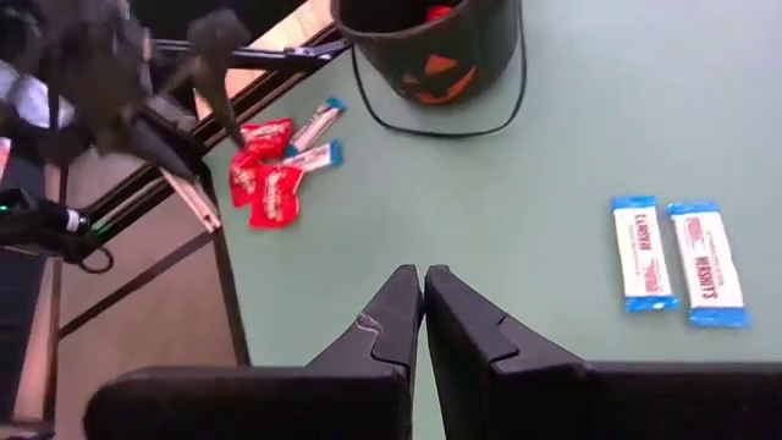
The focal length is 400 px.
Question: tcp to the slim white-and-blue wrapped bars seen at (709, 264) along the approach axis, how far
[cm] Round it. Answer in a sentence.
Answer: Ignoring sideways offset, the slim white-and-blue wrapped bars seen at (709, 264) are ahead of the fingertips along the gripper's pointing direction by 17 cm.

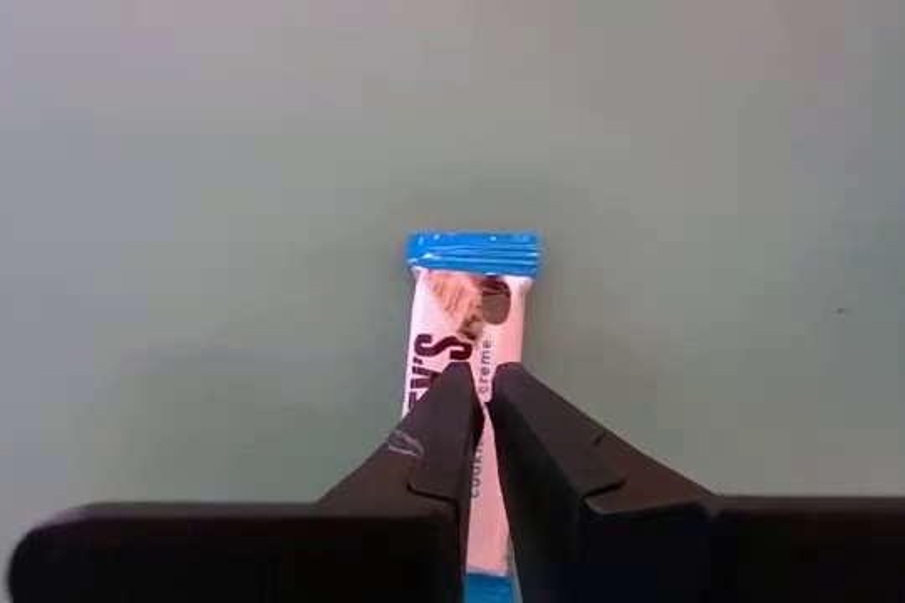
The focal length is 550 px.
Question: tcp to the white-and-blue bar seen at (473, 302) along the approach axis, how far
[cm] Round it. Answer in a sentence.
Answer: Ignoring sideways offset, the white-and-blue bar seen at (473, 302) is ahead of the fingertips along the gripper's pointing direction by 3 cm.

